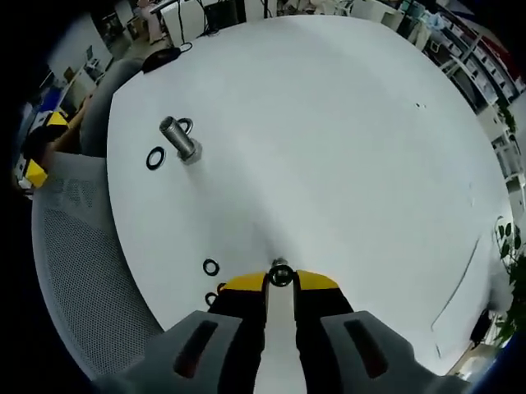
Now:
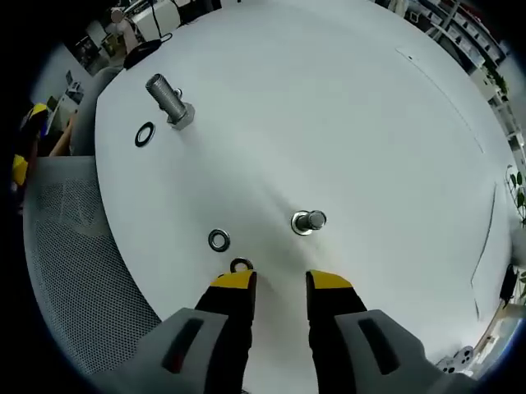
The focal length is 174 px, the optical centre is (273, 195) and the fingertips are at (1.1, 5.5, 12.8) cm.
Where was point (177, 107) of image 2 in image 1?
[186, 145]
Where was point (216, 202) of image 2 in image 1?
[213, 237]
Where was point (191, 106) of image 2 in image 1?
[199, 144]
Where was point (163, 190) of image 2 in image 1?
[170, 216]
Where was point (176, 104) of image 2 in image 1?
[186, 143]
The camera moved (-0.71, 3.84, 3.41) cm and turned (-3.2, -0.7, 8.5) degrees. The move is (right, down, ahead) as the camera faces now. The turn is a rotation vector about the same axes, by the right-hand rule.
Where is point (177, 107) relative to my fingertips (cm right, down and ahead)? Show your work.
In image 1: (186, 145)
Lens distortion: too large to triangulate
Estimated depth ~ 13.8 cm
Right of the camera ~ -9.7 cm
Down from the camera ~ -8.8 cm
From the fingertips = (right, down, depth) - fingertips = (-9.7, -8.8, 13.8) - (1.1, 5.5, 12.8) = (-10.8, -14.3, 1.0) cm
Between the fingers? no
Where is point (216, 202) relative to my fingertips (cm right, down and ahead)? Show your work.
In image 1: (213, 237)
Lens distortion: too large to triangulate
Estimated depth ~ 14.3 cm
Right of the camera ~ -4.9 cm
Down from the camera ~ 0.5 cm
From the fingertips = (right, down, depth) - fingertips = (-4.9, 0.5, 14.3) - (1.1, 5.5, 12.8) = (-6.0, -5.0, 1.5) cm
Between the fingers? no
